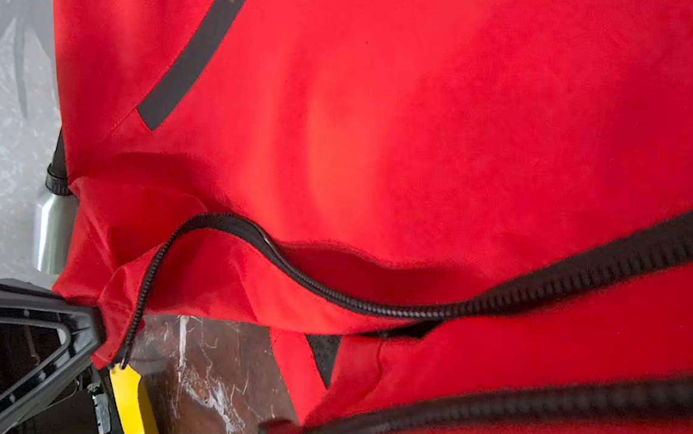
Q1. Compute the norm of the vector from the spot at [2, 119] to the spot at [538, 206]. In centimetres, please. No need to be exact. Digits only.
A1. 66

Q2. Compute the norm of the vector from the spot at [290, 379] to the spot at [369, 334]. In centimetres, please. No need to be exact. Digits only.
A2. 6

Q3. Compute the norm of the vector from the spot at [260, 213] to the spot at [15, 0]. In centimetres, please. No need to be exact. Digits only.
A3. 56

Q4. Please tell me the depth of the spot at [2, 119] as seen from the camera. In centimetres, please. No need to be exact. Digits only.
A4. 52

